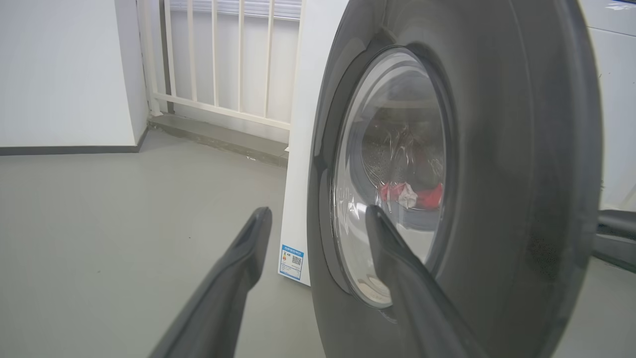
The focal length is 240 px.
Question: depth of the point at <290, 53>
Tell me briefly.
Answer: I'd estimate 1.34 metres.

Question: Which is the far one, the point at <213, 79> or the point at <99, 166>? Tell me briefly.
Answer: I'd go with the point at <213, 79>.

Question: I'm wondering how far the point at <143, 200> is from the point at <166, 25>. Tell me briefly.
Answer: Just about 1.20 metres.

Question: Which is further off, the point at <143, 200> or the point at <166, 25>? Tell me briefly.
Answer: The point at <166, 25>, I'd say.

